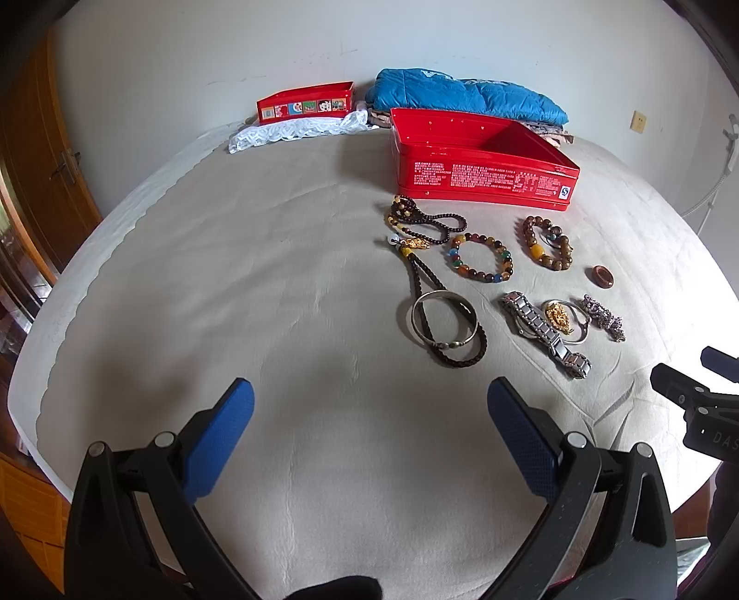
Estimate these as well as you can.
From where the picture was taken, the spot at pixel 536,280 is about 23.2 centimeters away.
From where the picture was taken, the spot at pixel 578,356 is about 17.4 centimeters away.
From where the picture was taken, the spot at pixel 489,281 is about 23.0 centimeters away.
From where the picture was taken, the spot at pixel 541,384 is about 16.9 centimeters away.
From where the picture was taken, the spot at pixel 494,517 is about 11.7 centimeters away.
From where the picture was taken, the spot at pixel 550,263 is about 23.8 centimeters away.
